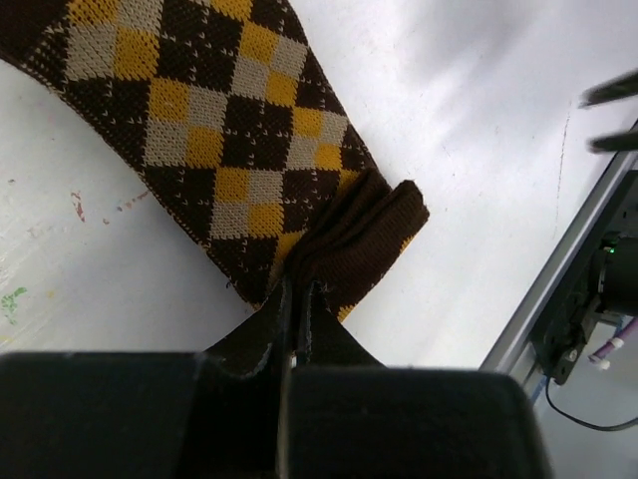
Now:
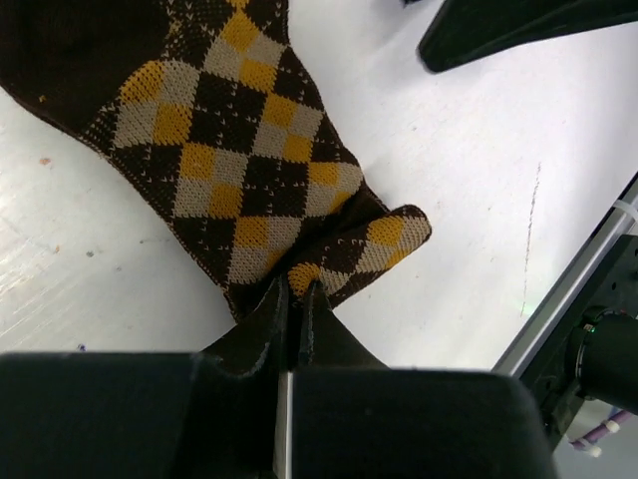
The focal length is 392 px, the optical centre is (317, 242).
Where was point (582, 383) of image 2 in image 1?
[602, 299]
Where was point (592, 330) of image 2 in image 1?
[612, 251]
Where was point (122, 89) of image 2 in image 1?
moved
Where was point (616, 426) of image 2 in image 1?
[621, 342]
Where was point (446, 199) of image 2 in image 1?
[501, 125]
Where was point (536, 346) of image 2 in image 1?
[563, 268]
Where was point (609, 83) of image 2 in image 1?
[624, 27]
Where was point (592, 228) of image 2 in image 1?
[606, 163]
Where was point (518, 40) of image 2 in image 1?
moved
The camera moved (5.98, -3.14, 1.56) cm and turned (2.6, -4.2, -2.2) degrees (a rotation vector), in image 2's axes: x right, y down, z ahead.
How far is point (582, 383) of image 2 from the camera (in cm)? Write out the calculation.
In image 1: (602, 299)
Lens distortion: small
Corrected for the turn = (602, 299) rotated by (-2.6, 4.2, 2.2) degrees = (648, 334)
Shift in x = 648 − 582 = 66 px
Pixels from centre = 648 − 317 = 331 px
Depth = (focal length × move right − pixels from centre × move ahead) ÷ shift = (392 × 5.98 − 331 × 1.56) ÷ 66 = (2344.16 − 516.36) ÷ 66 = 1827.8 ÷ 66 = 27.7 cm
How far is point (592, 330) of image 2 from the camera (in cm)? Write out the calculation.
In image 1: (612, 251)
Lens distortion: small
Corrected for the turn = (612, 251) rotated by (-2.6, 4.2, 2.2) degrees = (660, 283)
Shift in x = 660 − 592 = 68 px
Pixels from centre = 660 − 317 = 343 px
Depth = (focal length × move right − pixels from centre × move ahead) ÷ shift = (392 × 5.98 − 343 × 1.56) ÷ 68 = (2344.16 − 535.08) ÷ 68 = 1809.08 ÷ 68 = 26.6 cm
